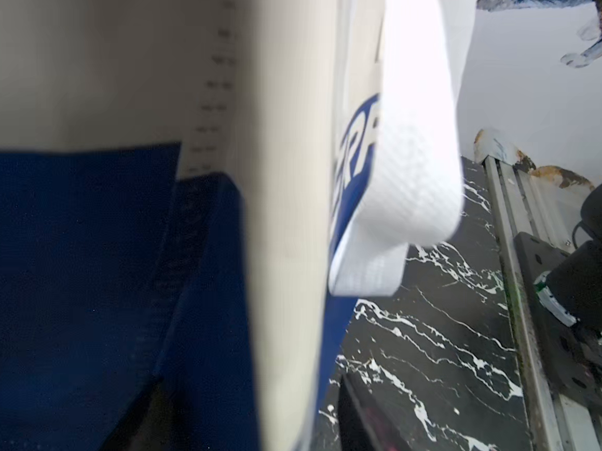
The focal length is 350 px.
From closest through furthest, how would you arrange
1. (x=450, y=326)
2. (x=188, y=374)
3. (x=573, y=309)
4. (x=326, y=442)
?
(x=188, y=374) < (x=326, y=442) < (x=450, y=326) < (x=573, y=309)

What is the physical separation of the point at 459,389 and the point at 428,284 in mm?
94

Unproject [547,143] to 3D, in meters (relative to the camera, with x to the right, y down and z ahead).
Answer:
(0.389, -0.127, 0.604)

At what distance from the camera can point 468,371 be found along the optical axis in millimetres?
306

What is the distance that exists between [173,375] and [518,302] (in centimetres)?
40.1

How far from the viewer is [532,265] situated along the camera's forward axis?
428 millimetres

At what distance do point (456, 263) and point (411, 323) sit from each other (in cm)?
11.8

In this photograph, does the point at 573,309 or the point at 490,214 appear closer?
the point at 573,309

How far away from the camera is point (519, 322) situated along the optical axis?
1.218 feet

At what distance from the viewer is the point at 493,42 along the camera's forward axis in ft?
1.79

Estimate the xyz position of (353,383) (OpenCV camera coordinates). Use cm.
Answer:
(1.2, 3.6, 9.2)

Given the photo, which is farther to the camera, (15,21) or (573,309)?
(573,309)

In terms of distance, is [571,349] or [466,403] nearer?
[466,403]

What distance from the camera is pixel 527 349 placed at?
0.35 metres

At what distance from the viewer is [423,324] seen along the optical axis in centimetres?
32.4

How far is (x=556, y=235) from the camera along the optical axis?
515 mm

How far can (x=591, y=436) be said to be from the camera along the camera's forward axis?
1.010 feet

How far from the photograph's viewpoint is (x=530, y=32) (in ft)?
1.73

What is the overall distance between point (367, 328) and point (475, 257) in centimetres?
19.1

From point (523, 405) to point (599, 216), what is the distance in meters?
0.16

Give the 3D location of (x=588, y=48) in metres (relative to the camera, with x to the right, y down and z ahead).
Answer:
(0.394, -0.233, 0.520)

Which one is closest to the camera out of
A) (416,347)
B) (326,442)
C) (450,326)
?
(326,442)

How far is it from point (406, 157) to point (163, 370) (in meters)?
0.07
